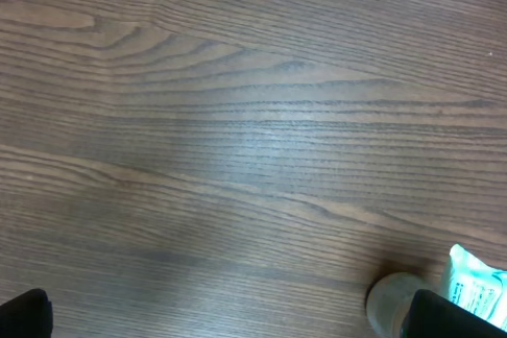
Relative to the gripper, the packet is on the right.
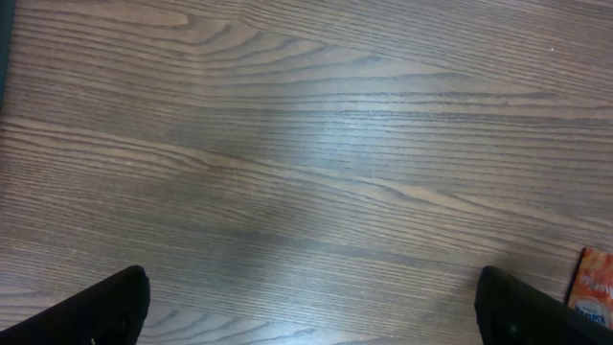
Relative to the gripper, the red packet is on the right.
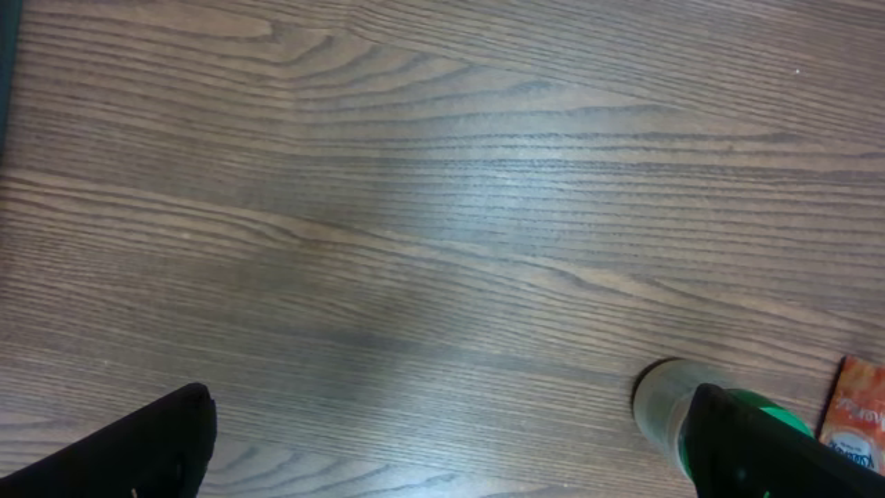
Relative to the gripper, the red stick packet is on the right.
